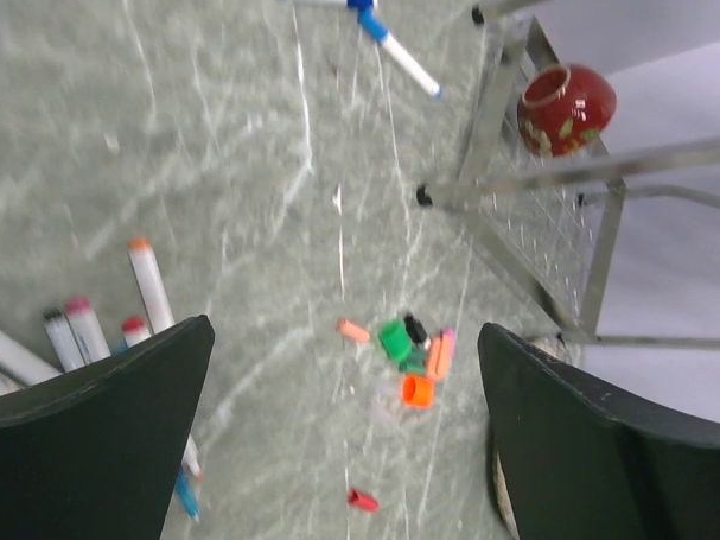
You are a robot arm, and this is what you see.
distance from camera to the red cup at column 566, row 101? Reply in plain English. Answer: 20.5 inches or so.
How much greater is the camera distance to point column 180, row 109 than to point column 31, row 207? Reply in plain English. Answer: Point column 180, row 109 sits 2.3 inches further back.
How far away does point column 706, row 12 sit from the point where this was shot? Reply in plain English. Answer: The depth is 26.9 inches.
